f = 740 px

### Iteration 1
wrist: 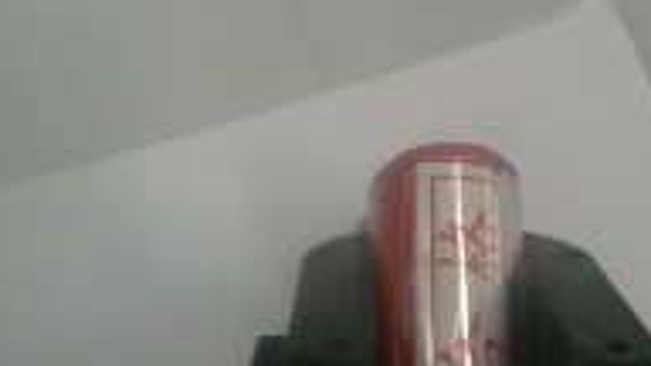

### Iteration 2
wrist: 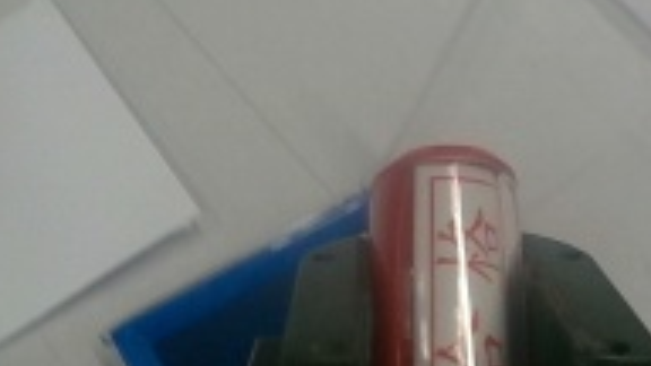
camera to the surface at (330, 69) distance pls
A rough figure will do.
The camera is 25 cm from the surface at (330, 69).

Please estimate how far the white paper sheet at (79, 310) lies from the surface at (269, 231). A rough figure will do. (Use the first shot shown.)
That's roughly 4 cm.

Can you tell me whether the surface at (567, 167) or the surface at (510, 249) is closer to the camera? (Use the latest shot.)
It looks like the surface at (510, 249) is nearer.

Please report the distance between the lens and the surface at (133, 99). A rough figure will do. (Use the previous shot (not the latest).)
That's 15 cm.

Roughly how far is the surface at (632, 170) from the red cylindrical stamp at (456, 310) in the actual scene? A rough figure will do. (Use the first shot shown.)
Roughly 7 cm.

